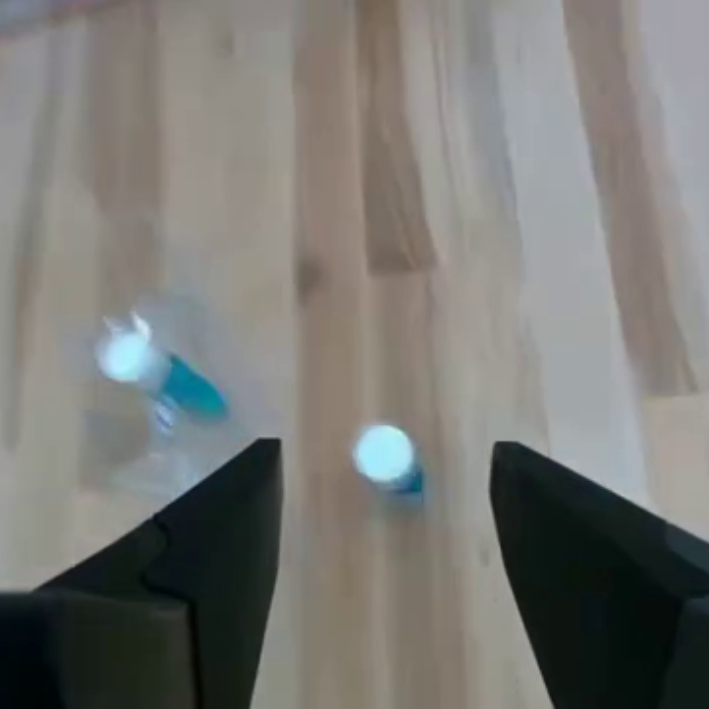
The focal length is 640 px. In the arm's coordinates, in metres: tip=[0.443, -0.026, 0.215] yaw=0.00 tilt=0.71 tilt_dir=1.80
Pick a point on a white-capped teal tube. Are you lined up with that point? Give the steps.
White-capped teal tube: pixel (386, 455)
Going straight down, the gripper lands at: (431, 532)
Error right in the image ≈ -0.012 m
Error up in the image ≈ 0.024 m
Image right, in the arm's axes = (cos(yaw), sin(yaw)) = (cos(0.00), sin(0.00)) = (1.000, 0.000)
Image up, in the arm's axes = (-sin(yaw), cos(yaw)) = (0.000, 1.000)
Move = error right × image right + error up × image up = -0.012 × (1.000, 0.000) + 0.024 × (0.000, 1.000) = (-0.012, 0.024) m
Target = tip + move = (0.443, -0.026) + (-0.012, 0.024) = (0.431, -0.002) m
Distance to move = √((-0.012)² + 0.024²) = 0.027 m
Lined up (within 0.02 m)? 0.027 ≥ 0.02, so no
